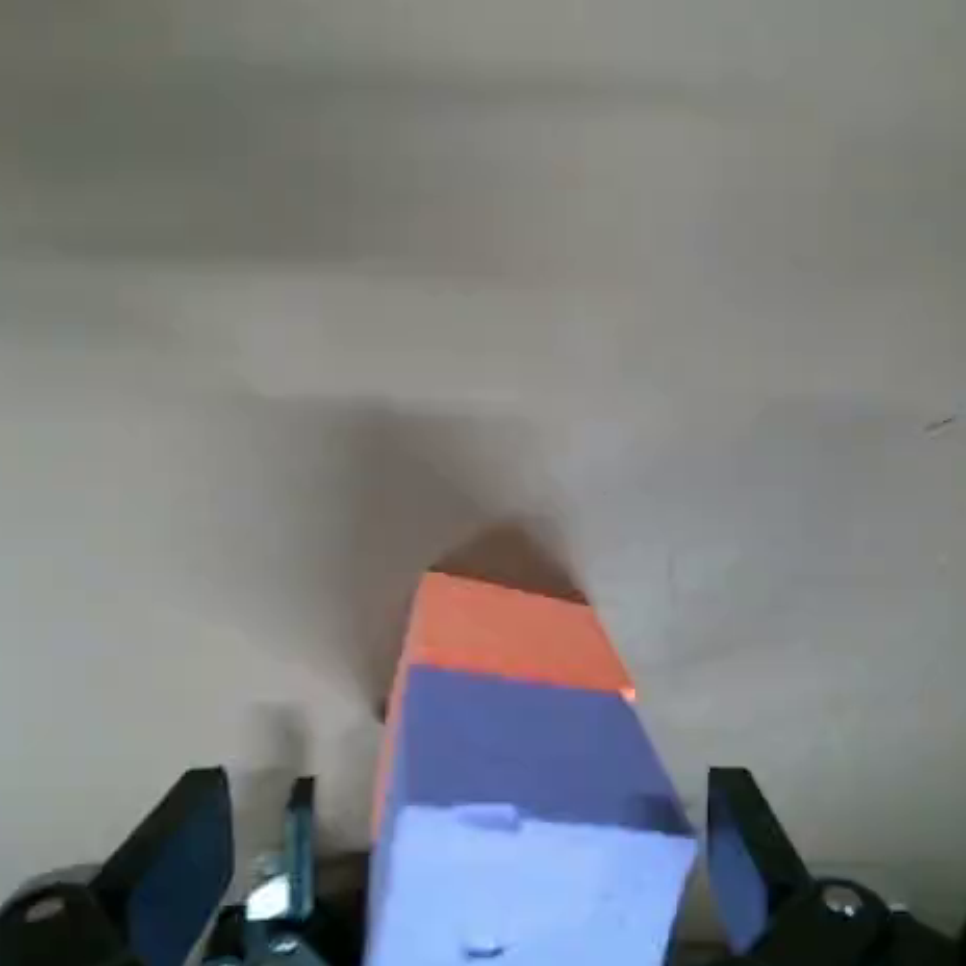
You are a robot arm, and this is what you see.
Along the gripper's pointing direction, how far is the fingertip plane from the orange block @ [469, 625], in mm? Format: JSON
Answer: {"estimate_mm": 77}
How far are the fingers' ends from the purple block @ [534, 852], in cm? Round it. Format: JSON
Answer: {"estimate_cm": 2}
